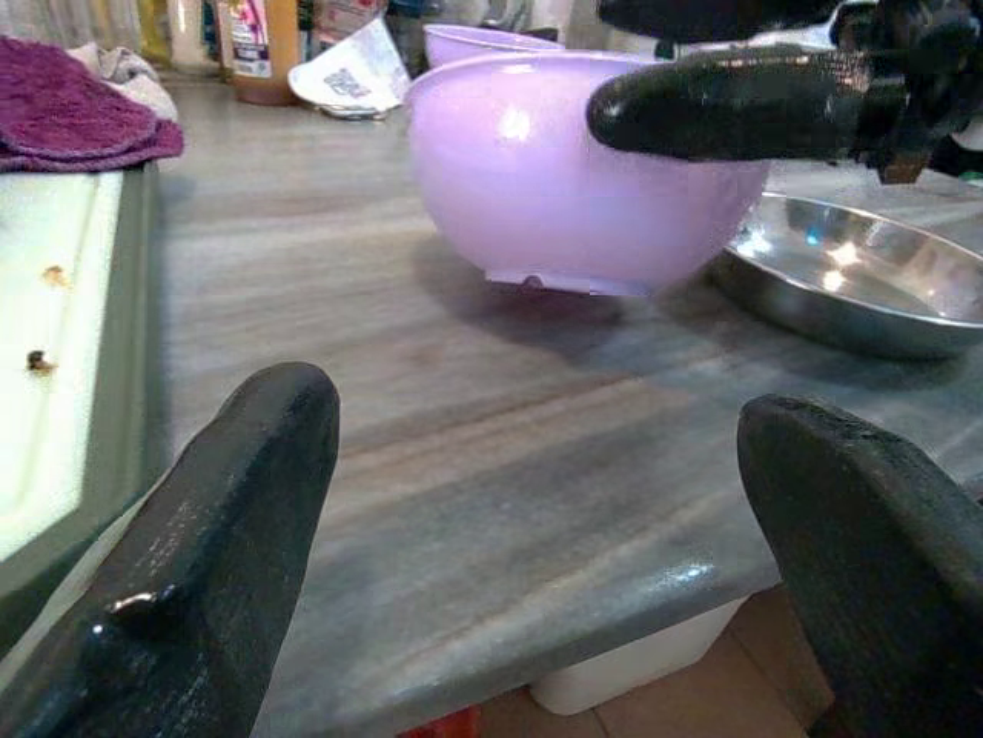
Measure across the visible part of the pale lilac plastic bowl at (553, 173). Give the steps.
Real size ~ 11.7 cm
Opposite edges: (415, 173), (765, 173)
Size in the image = 765 - 415 = 350 px
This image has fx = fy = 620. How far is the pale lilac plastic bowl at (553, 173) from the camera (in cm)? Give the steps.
Distance from the camera = focal length * real size / size in the image = 620 * 11.7 / 350 = 20.7 cm
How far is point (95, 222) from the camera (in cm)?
23.4
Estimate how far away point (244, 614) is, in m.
0.07
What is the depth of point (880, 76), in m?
0.14
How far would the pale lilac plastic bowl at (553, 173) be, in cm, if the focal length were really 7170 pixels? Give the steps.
Distance from the camera = focal length * real size / size in the image = 7170 * 11.7 / 350 = 239.7 cm
